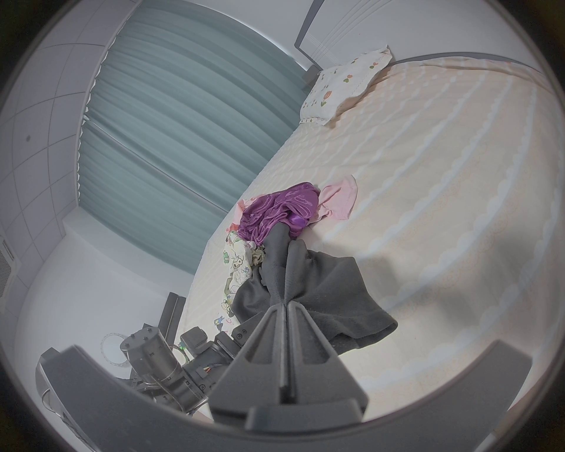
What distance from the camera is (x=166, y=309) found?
6.009ft

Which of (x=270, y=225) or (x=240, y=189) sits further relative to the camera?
(x=240, y=189)

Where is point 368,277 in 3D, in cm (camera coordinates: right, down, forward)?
(11.4, 6.7, 17.8)

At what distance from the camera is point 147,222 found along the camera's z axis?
179.6 centimetres

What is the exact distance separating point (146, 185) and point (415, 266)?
2350 millimetres

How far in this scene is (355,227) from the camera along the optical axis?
23.7 cm

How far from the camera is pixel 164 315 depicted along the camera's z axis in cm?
176.4

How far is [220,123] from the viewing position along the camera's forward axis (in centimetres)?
123.6

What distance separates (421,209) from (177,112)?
1876 millimetres

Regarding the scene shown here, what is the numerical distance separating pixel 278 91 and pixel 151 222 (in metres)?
2.328

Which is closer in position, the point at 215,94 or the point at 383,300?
the point at 383,300

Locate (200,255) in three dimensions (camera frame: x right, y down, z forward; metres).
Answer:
(-1.330, 0.481, 2.296)

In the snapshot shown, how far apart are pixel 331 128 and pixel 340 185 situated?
1.204 feet

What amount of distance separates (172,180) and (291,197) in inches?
71.26

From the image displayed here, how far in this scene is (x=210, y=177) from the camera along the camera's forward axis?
1.558 metres

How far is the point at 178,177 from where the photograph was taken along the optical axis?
1500mm

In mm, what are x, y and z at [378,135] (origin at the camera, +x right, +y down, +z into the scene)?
(224, -211, 285)

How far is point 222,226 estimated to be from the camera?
1.334 m

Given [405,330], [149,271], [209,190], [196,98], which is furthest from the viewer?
[149,271]

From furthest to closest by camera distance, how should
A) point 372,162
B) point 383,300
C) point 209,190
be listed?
point 209,190 → point 372,162 → point 383,300

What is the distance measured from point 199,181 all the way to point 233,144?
57.2 cm

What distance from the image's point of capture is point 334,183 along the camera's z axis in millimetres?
307
